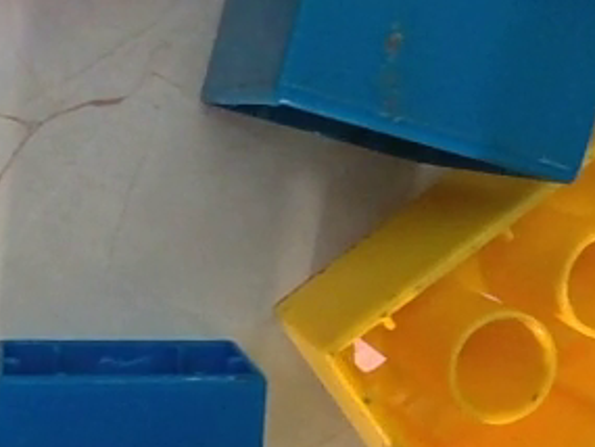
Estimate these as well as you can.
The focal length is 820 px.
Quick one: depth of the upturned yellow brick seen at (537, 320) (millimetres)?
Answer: 102
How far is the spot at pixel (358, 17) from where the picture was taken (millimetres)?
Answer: 76
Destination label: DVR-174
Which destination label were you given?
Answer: The destination label is DVR-174.
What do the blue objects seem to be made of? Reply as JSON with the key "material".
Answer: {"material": "plastic"}
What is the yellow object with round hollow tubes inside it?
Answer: An upturned toy building brick
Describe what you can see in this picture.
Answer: Two blue plastic pieces and an upturned yellow toy building brick lie on a pale, cracked surface.
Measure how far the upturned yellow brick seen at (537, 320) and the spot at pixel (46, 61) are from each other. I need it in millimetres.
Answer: 66
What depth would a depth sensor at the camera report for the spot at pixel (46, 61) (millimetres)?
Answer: 97
